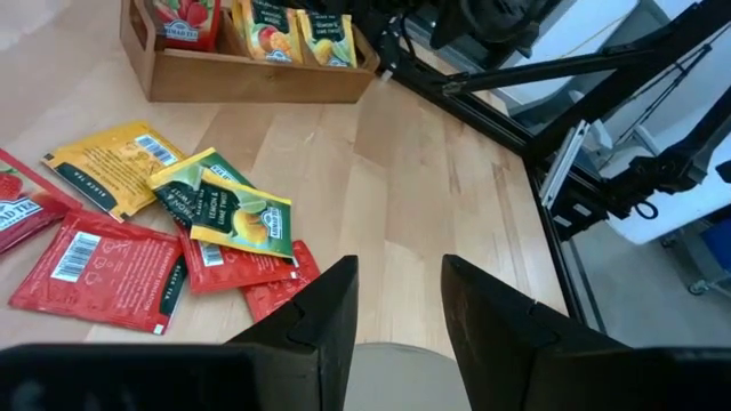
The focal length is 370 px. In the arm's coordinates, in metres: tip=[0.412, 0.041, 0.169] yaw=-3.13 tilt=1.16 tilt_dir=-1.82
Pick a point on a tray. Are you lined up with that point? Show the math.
Tray: pixel (241, 51)
Where the gripper would land if lowered straight down: (240, 408)
Gap right in the image: about -0.081 m
Gap up in the image: about 0.287 m
Image right, in the arm's axes = (cos(yaw), sin(yaw)) = (cos(-3.13), sin(-3.13)) = (-1.000, -0.012)
Image up, in the arm's axes = (-sin(yaw), cos(yaw)) = (0.012, -1.000)
Move = gap right * image right + gap up * image up = -0.081 * (-1.000, -0.012) + 0.287 * (0.012, -1.000) = (0.084, -0.286) m
Target = tip + move = (0.412, 0.041) + (0.084, -0.286) = (0.496, -0.245) m
Distance to move = sqrt(0.084^2 + (-0.286)^2) = 0.298 m
Lined up (within 0.02 m)? 0.298 >= 0.02, so no
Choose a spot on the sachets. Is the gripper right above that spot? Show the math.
Sachets: pixel (217, 217)
Where the gripper would land if lowered straight down: (240, 408)
Gap right in the image: about -0.049 m
Gap up in the image: about 0.115 m
Image right, in the arm's axes = (cos(yaw), sin(yaw)) = (cos(-3.13), sin(-3.13)) = (-1.000, -0.012)
Image up, in the arm's axes = (-sin(yaw), cos(yaw)) = (0.012, -1.000)
Move = gap right * image right + gap up * image up = -0.049 * (-1.000, -0.012) + 0.115 * (0.012, -1.000) = (0.050, -0.114) m
Target = tip + move = (0.412, 0.041) + (0.050, -0.114) = (0.462, -0.073) m
Distance to move = sqrt(0.050^2 + (-0.114)^2) = 0.124 m
Lined up (within 0.02 m)? 0.124 >= 0.02, so no
